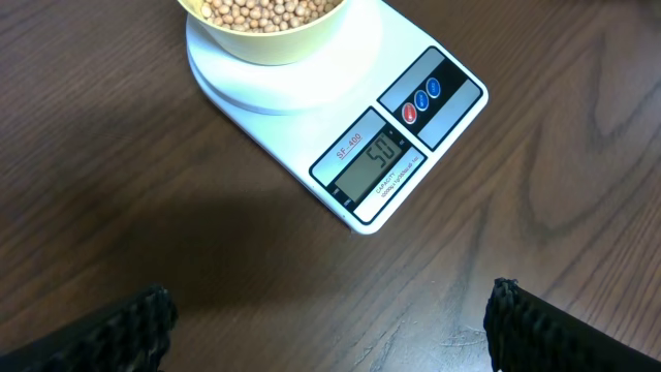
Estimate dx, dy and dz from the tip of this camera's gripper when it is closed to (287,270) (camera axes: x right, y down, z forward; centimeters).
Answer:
(-3.0, 2.3, 13.2)

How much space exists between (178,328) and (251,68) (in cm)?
18.1

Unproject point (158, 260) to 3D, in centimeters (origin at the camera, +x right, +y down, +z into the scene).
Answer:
(-11.8, 5.1, 22.6)

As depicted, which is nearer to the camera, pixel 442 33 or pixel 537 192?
pixel 537 192

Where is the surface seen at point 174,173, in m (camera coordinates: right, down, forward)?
(-0.116, -0.010, 0.243)

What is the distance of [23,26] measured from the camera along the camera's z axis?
27.3cm

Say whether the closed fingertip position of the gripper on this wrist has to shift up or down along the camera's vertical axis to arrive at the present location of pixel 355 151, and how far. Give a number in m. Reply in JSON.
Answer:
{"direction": "up", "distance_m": 0.058}

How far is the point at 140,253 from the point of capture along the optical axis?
8.93 inches

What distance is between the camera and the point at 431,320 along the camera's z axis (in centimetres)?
22.2

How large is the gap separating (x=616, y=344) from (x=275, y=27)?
0.748 feet

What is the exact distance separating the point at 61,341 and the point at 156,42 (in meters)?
0.274

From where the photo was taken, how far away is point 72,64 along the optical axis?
265 millimetres

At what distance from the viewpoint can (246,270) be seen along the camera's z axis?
226 millimetres

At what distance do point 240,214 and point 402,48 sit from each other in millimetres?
173

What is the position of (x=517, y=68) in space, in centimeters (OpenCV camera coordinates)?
(15.6, -9.9, 28.0)

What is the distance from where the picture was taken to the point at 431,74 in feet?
0.825

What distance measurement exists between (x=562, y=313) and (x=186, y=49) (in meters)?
0.297

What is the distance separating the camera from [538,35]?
0.290 m

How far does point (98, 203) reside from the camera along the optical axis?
0.772 ft

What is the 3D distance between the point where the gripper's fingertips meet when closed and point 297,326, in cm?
13.7

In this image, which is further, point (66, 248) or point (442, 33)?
point (442, 33)

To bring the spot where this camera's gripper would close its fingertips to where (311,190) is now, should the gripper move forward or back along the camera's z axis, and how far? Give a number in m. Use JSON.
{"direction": "forward", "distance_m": 0.130}

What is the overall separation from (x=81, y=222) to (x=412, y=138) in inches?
9.44

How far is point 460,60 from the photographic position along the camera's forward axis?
0.280 metres
